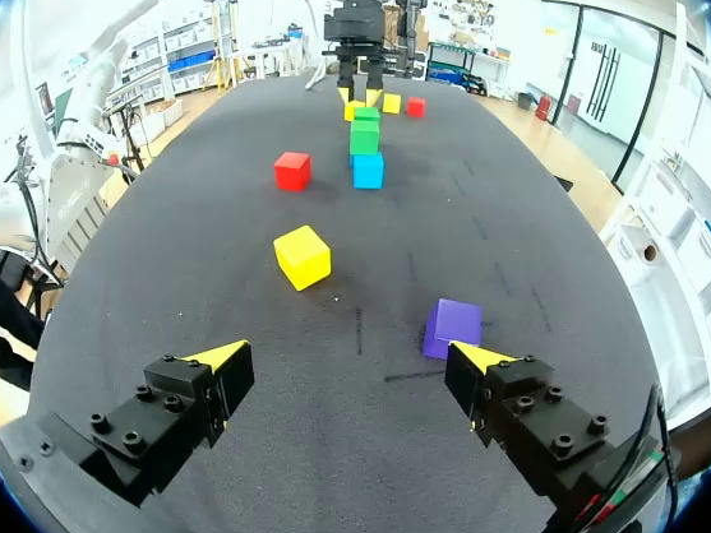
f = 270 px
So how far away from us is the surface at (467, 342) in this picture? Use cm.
14 centimeters

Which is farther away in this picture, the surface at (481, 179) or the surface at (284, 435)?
The surface at (481, 179)

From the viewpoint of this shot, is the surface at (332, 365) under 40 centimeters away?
Yes

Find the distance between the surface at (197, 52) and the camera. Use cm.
240 centimeters

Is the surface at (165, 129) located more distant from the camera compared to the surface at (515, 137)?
Yes

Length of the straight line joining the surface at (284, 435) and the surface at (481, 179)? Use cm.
34 centimeters

